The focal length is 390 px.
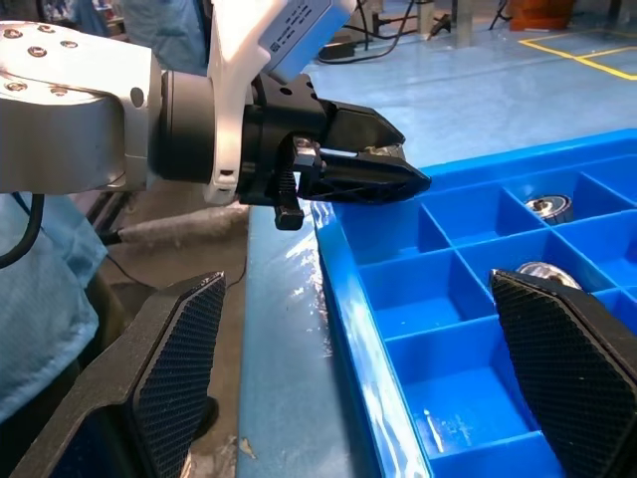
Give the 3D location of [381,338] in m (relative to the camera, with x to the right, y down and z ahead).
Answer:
(0.028, 0.040, 0.160)

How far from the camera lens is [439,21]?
790 mm

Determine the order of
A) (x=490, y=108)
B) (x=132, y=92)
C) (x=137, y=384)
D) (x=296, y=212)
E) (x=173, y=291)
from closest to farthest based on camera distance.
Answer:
1. (x=137, y=384)
2. (x=173, y=291)
3. (x=132, y=92)
4. (x=296, y=212)
5. (x=490, y=108)

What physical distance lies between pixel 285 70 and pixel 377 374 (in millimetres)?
129

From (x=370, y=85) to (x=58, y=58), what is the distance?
52.5 cm

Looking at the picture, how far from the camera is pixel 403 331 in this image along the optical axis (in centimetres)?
20.9

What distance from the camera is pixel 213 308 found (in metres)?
0.096

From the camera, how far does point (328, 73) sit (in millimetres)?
693

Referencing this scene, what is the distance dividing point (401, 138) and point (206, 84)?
0.109 metres

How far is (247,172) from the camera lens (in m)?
0.180

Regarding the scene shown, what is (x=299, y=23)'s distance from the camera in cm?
14.4

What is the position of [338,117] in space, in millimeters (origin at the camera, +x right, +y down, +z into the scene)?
(14, -63, 205)

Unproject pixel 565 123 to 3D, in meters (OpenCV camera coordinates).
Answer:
(0.251, -0.114, 0.388)

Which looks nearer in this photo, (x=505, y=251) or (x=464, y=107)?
(x=505, y=251)

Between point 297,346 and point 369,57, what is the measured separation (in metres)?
0.657

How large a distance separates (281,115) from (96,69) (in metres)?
0.072

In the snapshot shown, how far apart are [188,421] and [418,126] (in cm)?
42.5

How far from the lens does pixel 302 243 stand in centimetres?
28.7

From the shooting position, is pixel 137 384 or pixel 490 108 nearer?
pixel 137 384

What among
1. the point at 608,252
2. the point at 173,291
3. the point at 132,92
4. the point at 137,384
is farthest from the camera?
the point at 608,252

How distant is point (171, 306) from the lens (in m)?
0.078

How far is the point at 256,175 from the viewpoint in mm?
183

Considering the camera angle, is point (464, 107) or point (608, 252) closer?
point (608, 252)
